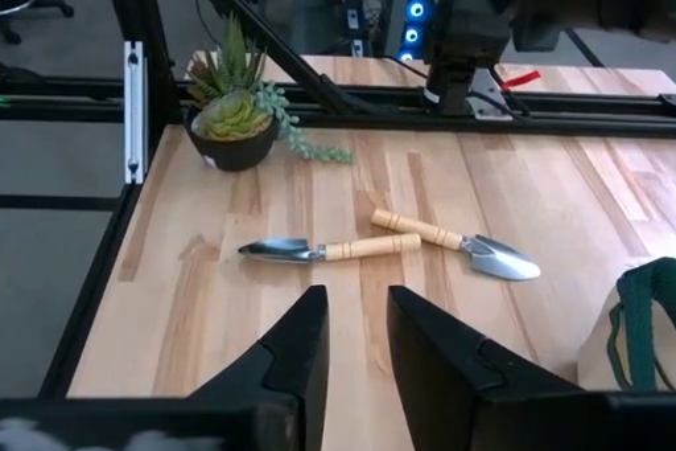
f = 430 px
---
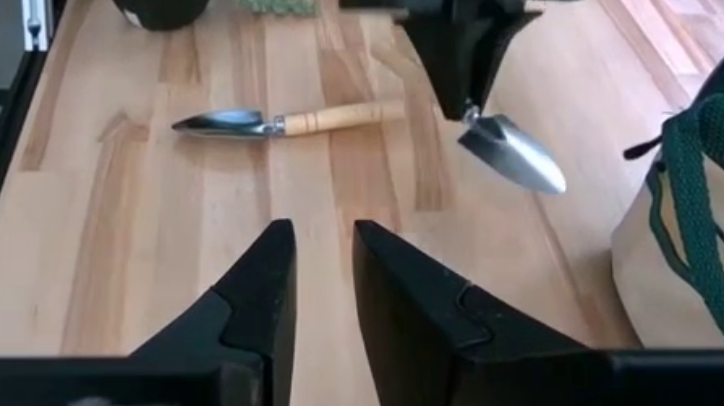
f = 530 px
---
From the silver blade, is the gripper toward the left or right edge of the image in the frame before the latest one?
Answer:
left
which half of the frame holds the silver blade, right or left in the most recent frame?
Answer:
left
